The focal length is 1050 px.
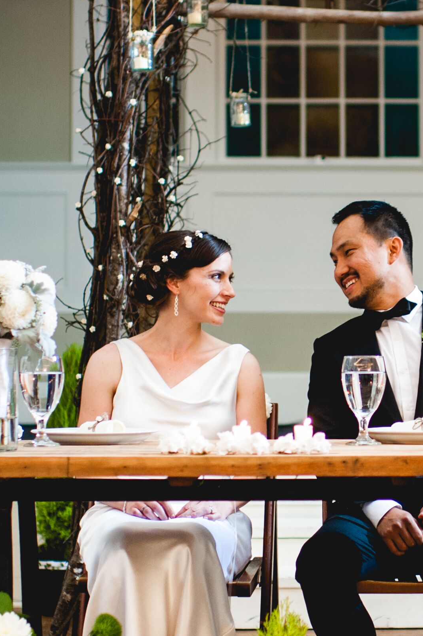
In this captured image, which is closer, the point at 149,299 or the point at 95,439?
the point at 95,439

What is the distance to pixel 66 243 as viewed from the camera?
658cm

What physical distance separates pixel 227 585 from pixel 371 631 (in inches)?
14.0

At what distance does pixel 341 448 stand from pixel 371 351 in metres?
0.77

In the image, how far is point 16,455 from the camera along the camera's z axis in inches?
79.4

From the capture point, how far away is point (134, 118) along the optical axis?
12.1ft

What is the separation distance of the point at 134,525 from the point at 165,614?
0.21 meters

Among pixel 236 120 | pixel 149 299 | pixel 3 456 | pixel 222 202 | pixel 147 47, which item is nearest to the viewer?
pixel 3 456

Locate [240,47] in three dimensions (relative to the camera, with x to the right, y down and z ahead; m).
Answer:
(0.19, -1.70, 6.80)

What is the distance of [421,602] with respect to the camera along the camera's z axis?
399 cm

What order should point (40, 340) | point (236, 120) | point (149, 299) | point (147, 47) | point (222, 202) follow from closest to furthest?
1. point (40, 340)
2. point (149, 299)
3. point (147, 47)
4. point (236, 120)
5. point (222, 202)

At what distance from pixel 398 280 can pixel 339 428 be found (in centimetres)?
44

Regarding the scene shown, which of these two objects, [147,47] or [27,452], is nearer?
[27,452]

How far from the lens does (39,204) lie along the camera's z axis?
21.6ft

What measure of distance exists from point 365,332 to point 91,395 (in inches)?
30.0

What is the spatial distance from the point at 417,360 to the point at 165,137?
1579mm

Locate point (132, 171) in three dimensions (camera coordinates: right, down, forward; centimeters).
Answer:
(-27, -50, 374)

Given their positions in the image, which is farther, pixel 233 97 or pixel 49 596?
pixel 233 97

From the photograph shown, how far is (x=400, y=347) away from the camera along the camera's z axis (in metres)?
2.82

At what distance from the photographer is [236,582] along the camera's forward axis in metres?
2.45

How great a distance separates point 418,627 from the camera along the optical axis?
155 inches

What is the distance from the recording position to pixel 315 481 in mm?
2090

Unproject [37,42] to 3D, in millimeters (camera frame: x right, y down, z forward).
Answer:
(-1047, -1658, 6641)
